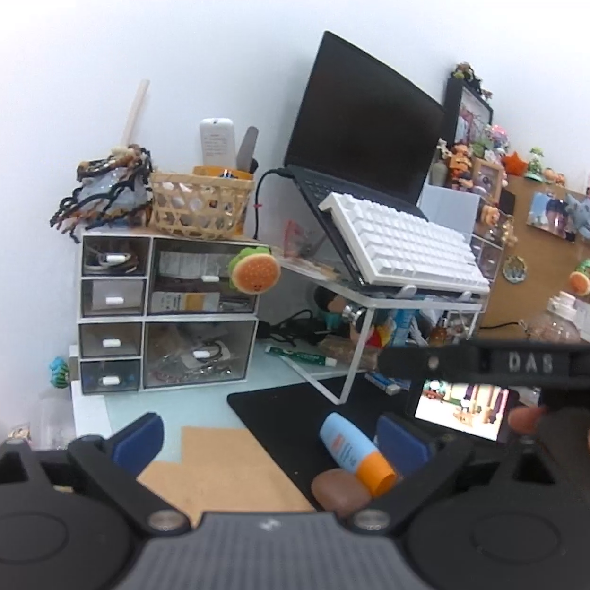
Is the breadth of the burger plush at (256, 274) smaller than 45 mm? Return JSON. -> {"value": false}
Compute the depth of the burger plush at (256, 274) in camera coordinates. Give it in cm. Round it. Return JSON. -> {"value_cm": 39}
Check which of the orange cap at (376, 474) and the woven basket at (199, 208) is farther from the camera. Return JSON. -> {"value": "woven basket"}
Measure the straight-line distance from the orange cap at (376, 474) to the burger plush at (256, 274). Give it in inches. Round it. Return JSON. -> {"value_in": 10}
